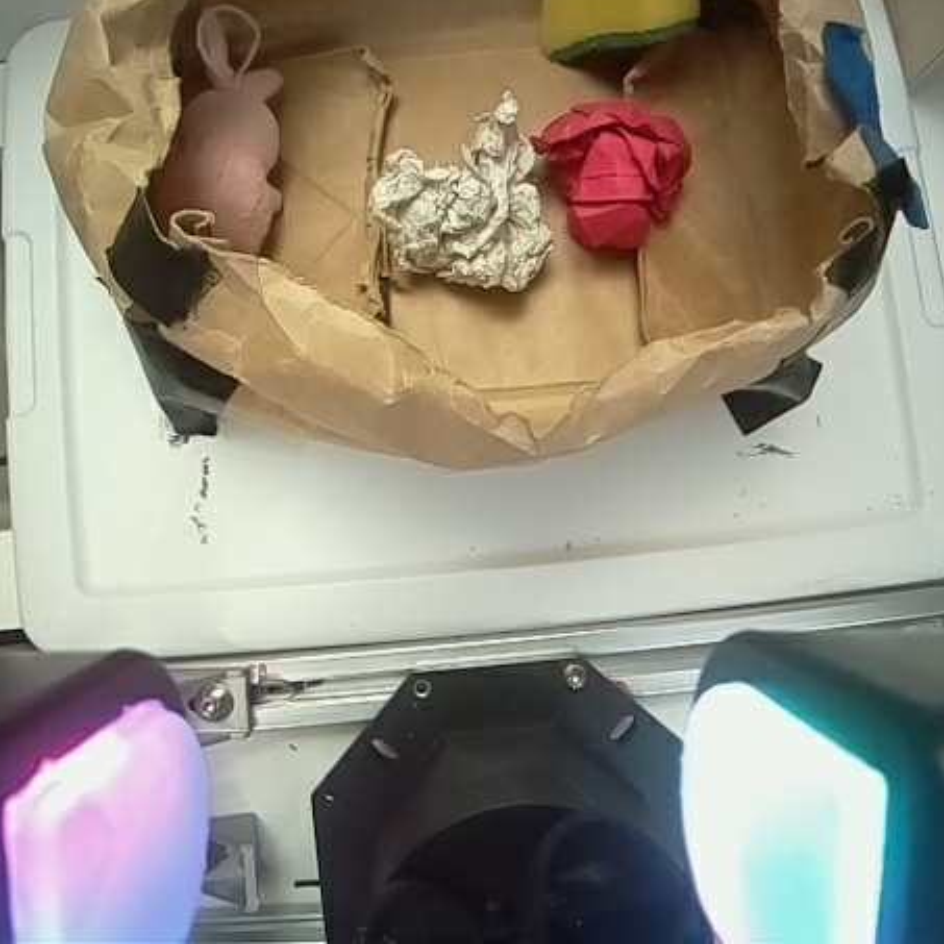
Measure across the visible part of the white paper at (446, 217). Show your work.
True span ≈ 6.1 cm
Edges: (387, 241), (534, 182)
Apparent span = sqrt((534 - 387)^2 + (241 - 182)^2) = 158 px
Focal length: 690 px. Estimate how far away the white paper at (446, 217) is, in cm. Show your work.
Distance from the camera = focal length * true span / apparent span = 690 * 6.1 / 158 = 26.6 cm
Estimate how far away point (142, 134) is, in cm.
19.3
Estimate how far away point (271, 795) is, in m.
0.28
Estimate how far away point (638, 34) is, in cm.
25.3
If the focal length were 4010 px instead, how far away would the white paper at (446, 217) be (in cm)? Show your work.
Distance from the camera = focal length * true span / apparent span = 4010 * 6.1 / 158 = 154.8 cm
